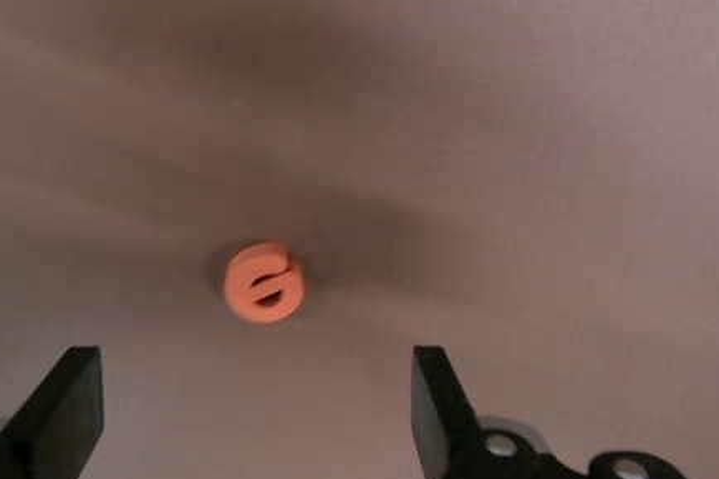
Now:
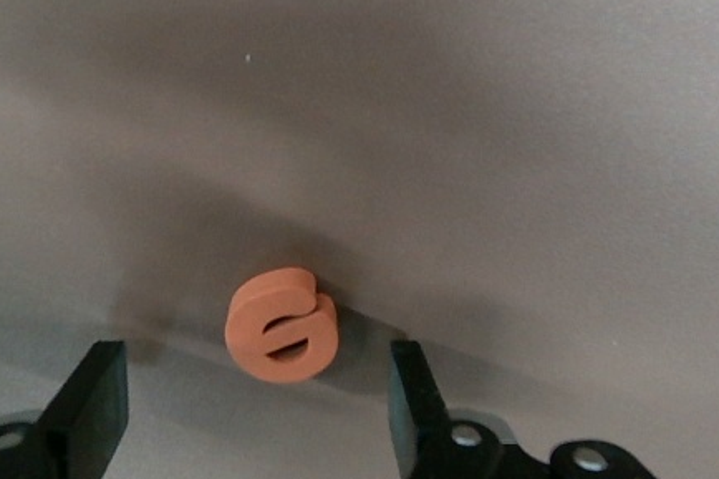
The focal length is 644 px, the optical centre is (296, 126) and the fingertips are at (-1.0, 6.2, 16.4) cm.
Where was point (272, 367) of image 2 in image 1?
[258, 311]
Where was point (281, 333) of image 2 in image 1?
[263, 287]
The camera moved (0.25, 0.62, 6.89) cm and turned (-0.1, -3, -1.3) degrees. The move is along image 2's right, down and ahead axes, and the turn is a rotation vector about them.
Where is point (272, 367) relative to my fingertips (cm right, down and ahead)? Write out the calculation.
Match in image 1: (258, 311)
Lens distortion: small
Without the rotation = (258, 311) rotated by (0.1, 3, 1.3) degrees = (288, 309)
Shift in y = 309 − 367 = -58 px
Pixels from centre = 309 − 126 = 183 px
Depth = (focal length × move down − pixels from centre × move ahead) ÷ shift = (644 × 0.62 − 183 × 6.89) ÷ (-58) = (399.28 − 1260.87) ÷ (-58) = -861.59 ÷ (-58) = 14.9 cm
Right of the camera = (x − centre x) × depth ÷ focal length = (272 − 296) × 14.9 ÷ 644 = -0.6 cm
Down from the camera = (y − centre y) × depth ÷ focal length = (367 − 126) × 14.9 ÷ 644 = 5.6 cm
From the fingertips = (right, down, depth) − fingertips = (-0.6, 5.6, 14.9) − (-1.0, 6.2, 16.4) = (0.4, -0.6, -1.5) cm
Would the fingertips close on that exact spot? yes
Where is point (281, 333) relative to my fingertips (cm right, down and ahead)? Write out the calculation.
Match in image 1: (263, 287)
Lens distortion: small
Without the rotation = (263, 287) rotated by (0.1, 3, 1.3) degrees = (293, 285)
Shift in y = 285 − 333 = -48 px
Pixels from centre = 285 − 126 = 159 px
Depth = (focal length × move down − pixels from centre × move ahead) ÷ shift = (644 × 0.62 − 159 × 6.89) ÷ (-48) = (399.28 − 1095.51) ÷ (-48) = -696.23 ÷ (-48) = 14.5 cm
Right of the camera = (x − centre x) × depth ÷ focal length = (281 − 296) × 14.5 ÷ 644 = -0.3 cm
Down from the camera = (y − centre y) × depth ÷ focal length = (333 − 126) × 14.5 ÷ 644 = 4.7 cm
From the fingertips = (right, down, depth) − fingertips = (-0.3, 4.7, 14.5) − (-1.0, 6.2, 16.4) = (0.7, -1.5, -1.9) cm
Would the fingertips close on that exact spot? maybe
